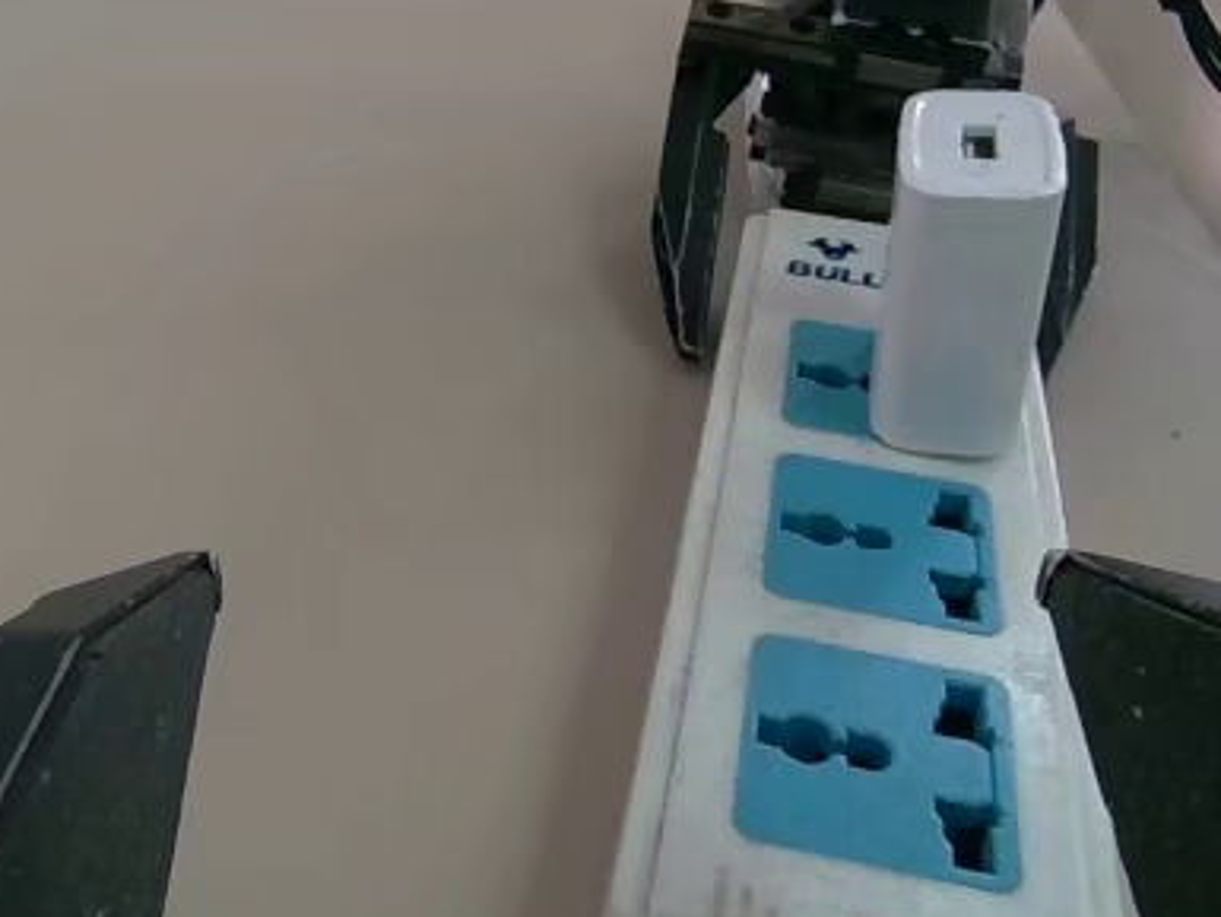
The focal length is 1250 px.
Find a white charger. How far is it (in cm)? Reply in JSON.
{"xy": [965, 271], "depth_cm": 18.0}
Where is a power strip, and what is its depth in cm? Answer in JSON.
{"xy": [864, 705], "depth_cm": 16.0}
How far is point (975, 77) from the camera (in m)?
0.276
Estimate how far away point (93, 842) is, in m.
0.074
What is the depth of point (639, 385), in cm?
27.1
